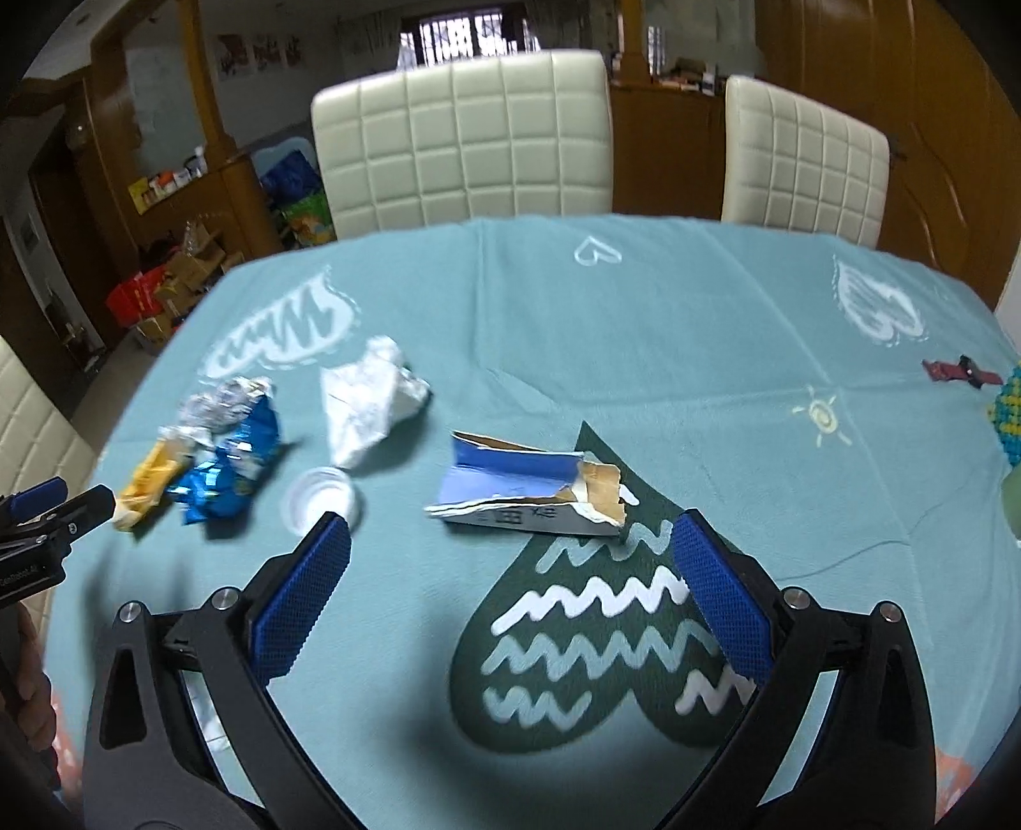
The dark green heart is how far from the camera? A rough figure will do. 13 centimeters
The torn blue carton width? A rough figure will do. 4 centimeters
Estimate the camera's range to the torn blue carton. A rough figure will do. 18 centimeters
